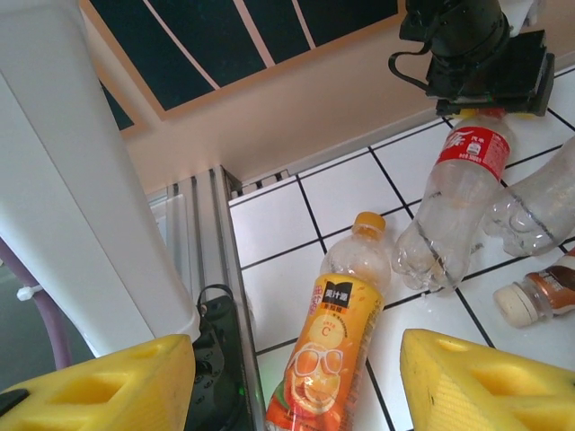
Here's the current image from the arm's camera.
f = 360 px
Checking: how far is the orange juice bottle at 337,360 from my camera right now?
a. 0.26 m
b. 0.12 m
Answer: a
How far is the spot at pixel 514,53 from me, looking through this camera?
a. 1.49 m
b. 0.68 m
c. 0.31 m
d. 3.25 m
Answer: c
How much distance separates the camera from the spot at pixel 195,104?
a. 0.16 m
b. 0.44 m
c. 0.27 m
d. 0.10 m
Answer: b
Is the spot at pixel 283,321 set back farther from the camera than the spot at pixel 348,24?
a. Yes
b. No
Answer: b
Tell me the distance between the camera and the spot at pixel 391,303.
a. 0.33 m
b. 0.09 m
c. 0.63 m
d. 0.17 m
Answer: a
Relative to the camera, is the spot at pixel 18,124 farther off than the spot at pixel 375,209?
a. Yes
b. No
Answer: b
What is the distance between the spot at pixel 375,209 and the orange juice bottle at 337,360, measured point to point?
a. 0.12 m
b. 0.19 m
Answer: b
